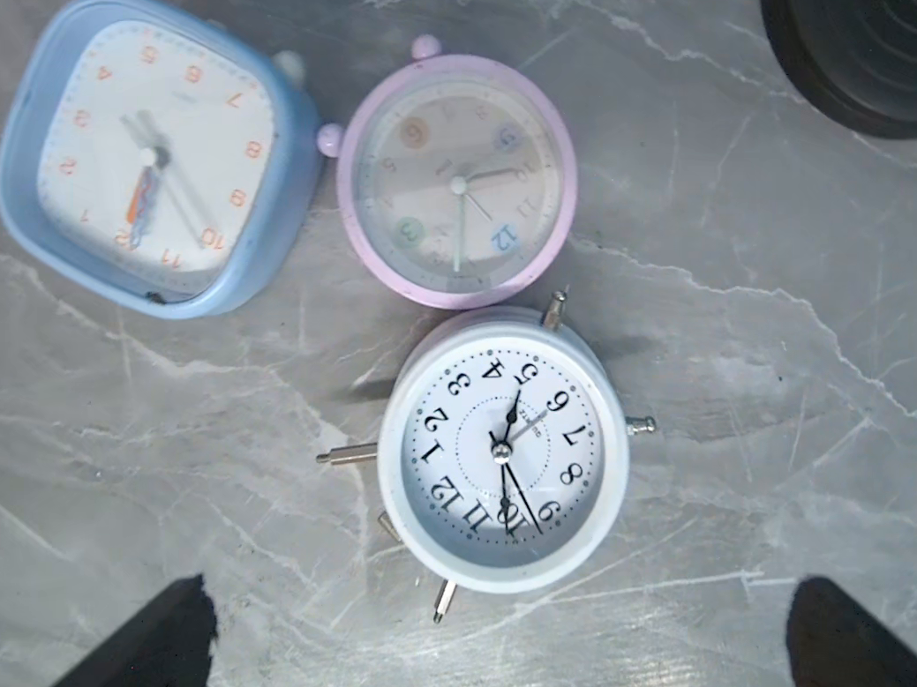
> Would a 2 inches advance of the TCP along its approach vector fall short of the blue square clock at column 156, row 163? (Y/N)
Y
> The blue square clock at column 156, row 163 sits on which side of the fingers, left or right?
left
> My fingers vs the pink clock at column 456, row 160: how far apart, left to right? Answer in inches.
left: 0.7
> How far ahead, along the approach direction, is the white alarm clock at column 503, row 443 from the gripper fingers? Answer in inches. Digits only.
3.5
